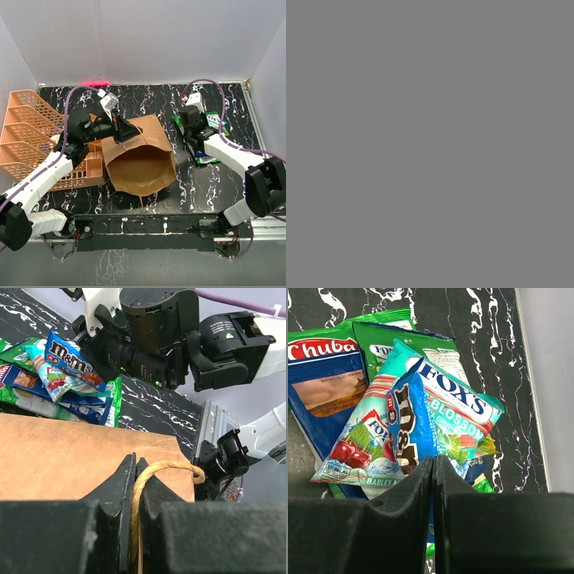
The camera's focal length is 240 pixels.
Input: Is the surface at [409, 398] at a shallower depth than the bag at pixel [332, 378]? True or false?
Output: True.
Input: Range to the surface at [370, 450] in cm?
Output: 18.0
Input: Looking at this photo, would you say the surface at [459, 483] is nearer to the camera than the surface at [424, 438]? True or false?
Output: True.
